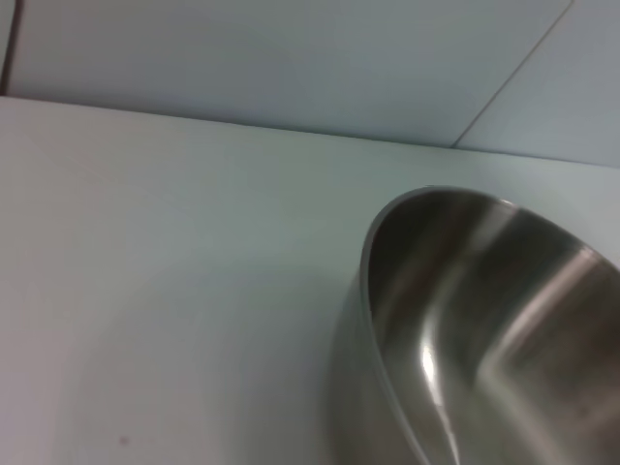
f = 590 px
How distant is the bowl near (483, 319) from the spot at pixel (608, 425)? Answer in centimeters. 8.2 cm.
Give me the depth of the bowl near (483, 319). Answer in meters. 0.338 m.
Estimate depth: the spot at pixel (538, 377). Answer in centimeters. 33.1 cm.
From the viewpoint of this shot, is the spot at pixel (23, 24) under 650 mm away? Yes.
